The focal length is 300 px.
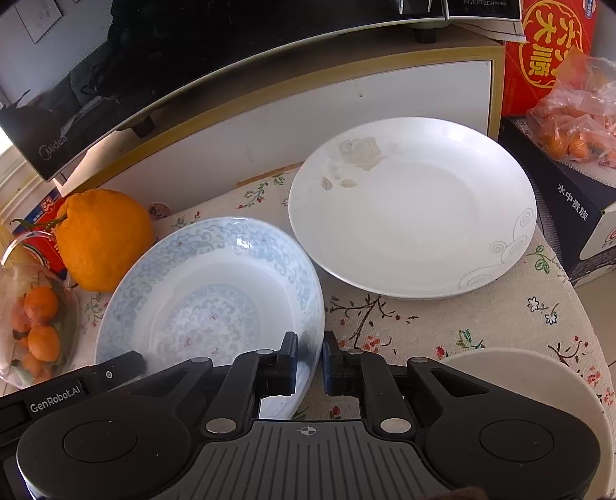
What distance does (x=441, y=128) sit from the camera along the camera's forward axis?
207 millimetres

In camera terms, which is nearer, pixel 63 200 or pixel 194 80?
pixel 194 80

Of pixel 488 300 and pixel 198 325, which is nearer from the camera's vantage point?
pixel 488 300

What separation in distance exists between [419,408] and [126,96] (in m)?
0.235

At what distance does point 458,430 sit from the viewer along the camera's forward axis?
4.8cm

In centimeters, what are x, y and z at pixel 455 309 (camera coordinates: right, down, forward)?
(8.1, 3.2, 14.6)

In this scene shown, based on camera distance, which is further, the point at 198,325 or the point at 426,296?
the point at 198,325

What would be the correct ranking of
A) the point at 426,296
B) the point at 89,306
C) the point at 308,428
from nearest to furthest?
the point at 308,428 < the point at 426,296 < the point at 89,306

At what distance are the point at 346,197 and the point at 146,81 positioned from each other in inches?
6.53

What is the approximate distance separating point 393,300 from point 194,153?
212 millimetres

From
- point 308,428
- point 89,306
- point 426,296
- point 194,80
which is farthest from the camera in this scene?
point 89,306

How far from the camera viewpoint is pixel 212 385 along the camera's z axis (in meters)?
0.078

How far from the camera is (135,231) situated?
20.9cm

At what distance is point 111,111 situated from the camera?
16.3 cm

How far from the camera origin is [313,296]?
0.464 feet

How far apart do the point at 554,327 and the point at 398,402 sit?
12.6cm

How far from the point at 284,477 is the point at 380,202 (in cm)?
18.8

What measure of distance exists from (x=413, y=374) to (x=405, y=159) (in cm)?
18.4

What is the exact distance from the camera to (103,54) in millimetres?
130

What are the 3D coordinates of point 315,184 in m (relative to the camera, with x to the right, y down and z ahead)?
(0.005, -0.047, 0.211)

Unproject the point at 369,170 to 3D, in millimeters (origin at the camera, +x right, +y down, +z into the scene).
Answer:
(48, -62, 222)

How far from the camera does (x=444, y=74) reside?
21.2cm

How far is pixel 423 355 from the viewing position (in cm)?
13.8
